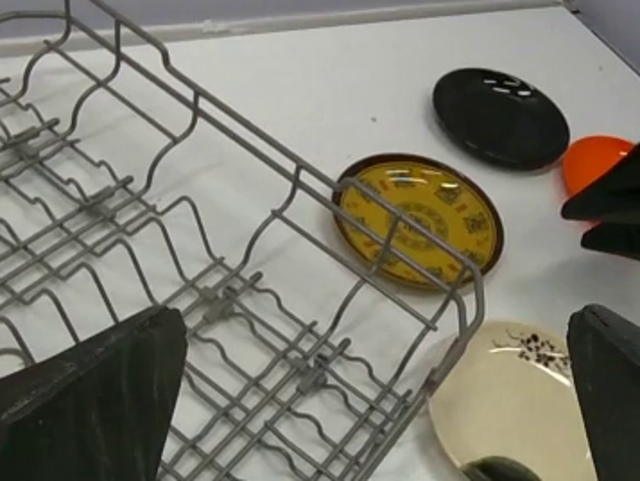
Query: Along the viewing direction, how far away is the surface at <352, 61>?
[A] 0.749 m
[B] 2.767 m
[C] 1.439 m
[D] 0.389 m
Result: A
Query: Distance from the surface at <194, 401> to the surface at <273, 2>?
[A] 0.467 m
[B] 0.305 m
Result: A
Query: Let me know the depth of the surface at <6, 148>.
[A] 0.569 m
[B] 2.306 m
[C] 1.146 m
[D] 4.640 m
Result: A
